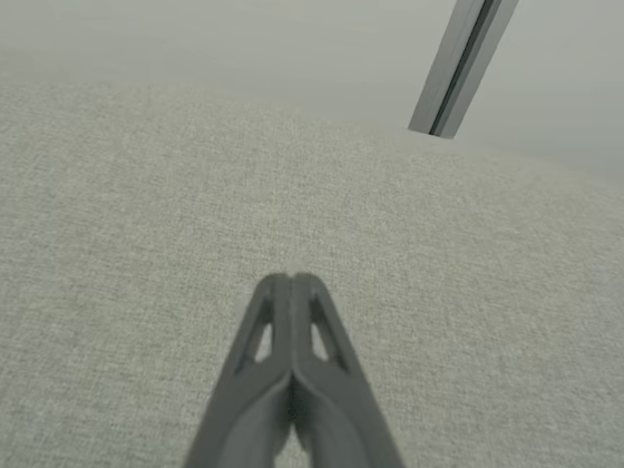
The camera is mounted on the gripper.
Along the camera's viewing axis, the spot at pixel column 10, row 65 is 15 inches out.
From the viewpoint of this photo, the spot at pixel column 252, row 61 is 27 inches away.
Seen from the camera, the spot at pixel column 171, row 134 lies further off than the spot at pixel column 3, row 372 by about 6 inches.
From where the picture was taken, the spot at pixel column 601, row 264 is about 12 inches away.
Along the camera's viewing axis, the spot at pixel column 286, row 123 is 15 inches out.
